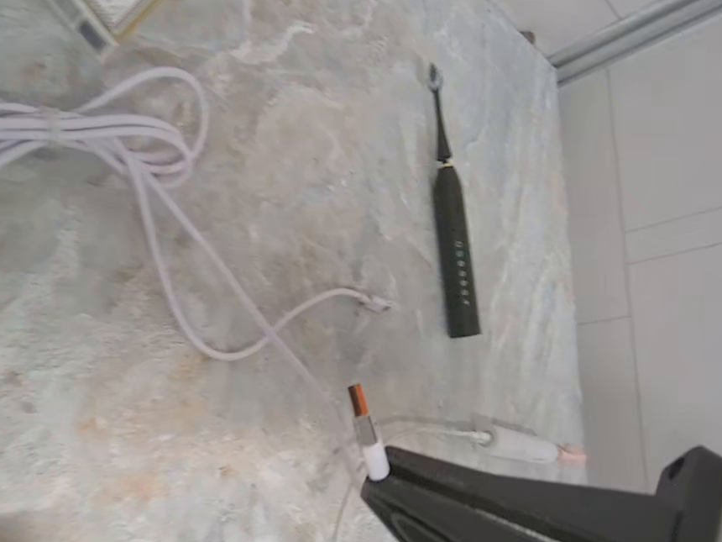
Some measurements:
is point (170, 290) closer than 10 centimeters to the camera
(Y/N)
N
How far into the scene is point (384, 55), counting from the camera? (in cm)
48.2
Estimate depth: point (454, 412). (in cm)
46.9
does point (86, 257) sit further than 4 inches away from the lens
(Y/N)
Y
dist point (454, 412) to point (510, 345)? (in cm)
12.4
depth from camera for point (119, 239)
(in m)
0.265
